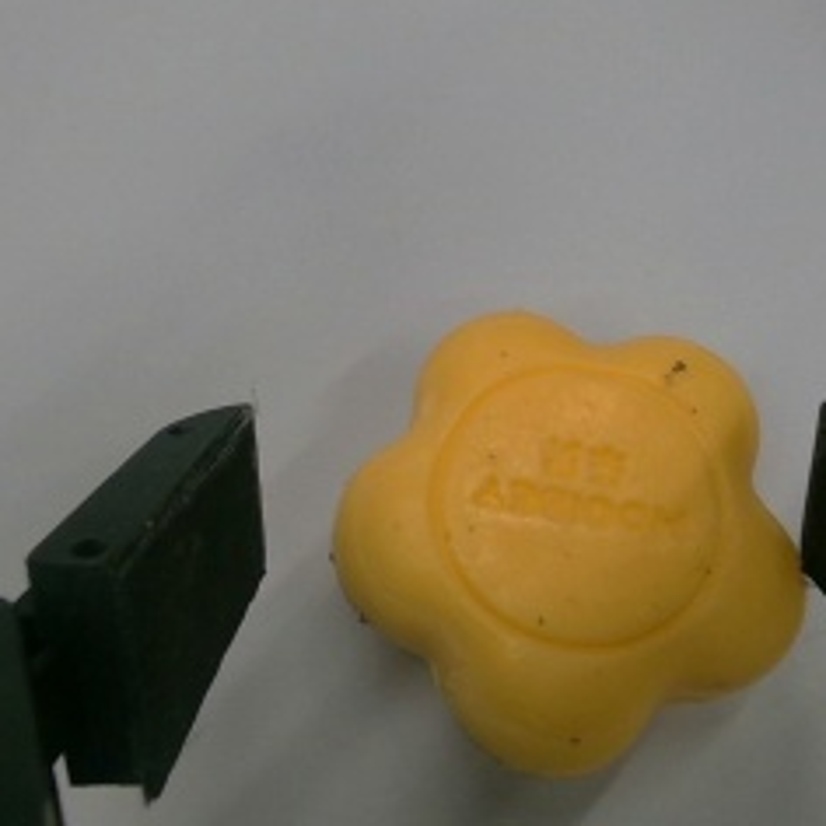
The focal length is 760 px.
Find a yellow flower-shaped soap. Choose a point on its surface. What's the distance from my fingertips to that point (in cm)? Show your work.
Where the fingertips would meet: pixel (520, 456), depth ≈ 11.4 cm
Yellow flower-shaped soap: pixel (565, 554), depth ≈ 9.8 cm
Forward = object depth - fingertip depth = 9.8 - 11.4 = -1.6 cm
Right of the fingertips ≈ 0.5 cm
Down from the fingertips ≈ 1.2 cm
Distance = √(forward² + right² + down²) = √((-1.6)² + 0.5² + 1.2²) = 2.1 cm
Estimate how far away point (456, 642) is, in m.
0.096
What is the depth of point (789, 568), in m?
0.095
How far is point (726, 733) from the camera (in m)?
0.121
